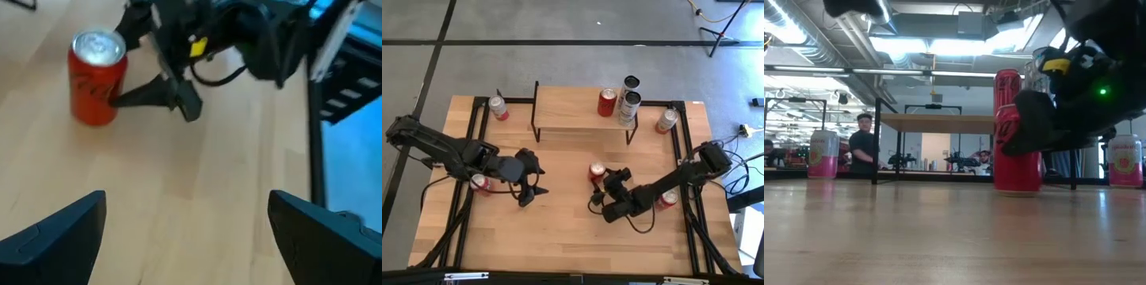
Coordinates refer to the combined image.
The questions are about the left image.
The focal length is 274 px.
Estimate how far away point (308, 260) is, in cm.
8.0
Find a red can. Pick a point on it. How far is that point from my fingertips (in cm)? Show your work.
Where the fingertips would meet: at (184, 201), depth ≈ 11.0 cm
Red can: at (96, 77), depth ≈ 28.3 cm
Forward = object depth - fingertip depth = 28.3 - 11.0 = 17.3 cm
Right of the fingertips ≈ -7.5 cm
Down from the fingertips ≈ -10.0 cm
Total distance = √(forward² + right² + down²) = √(17.3² + (-7.5)² + (-10.0)²) = 21.3 cm
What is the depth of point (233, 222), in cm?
37.2
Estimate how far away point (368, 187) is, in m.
1.53
